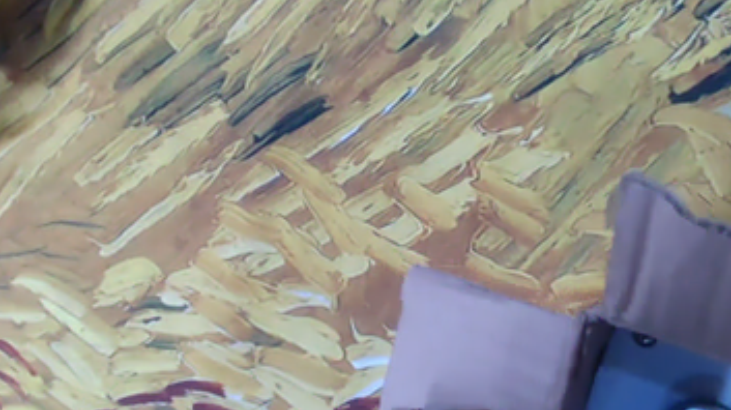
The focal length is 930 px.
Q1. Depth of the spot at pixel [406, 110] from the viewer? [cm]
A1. It's roughly 40.6cm from the lens.

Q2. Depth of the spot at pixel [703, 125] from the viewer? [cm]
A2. It's roughly 35.8cm from the lens.

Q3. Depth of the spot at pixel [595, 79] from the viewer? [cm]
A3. It's roughly 37.4cm from the lens.

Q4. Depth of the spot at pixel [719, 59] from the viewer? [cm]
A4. It's roughly 35.5cm from the lens.

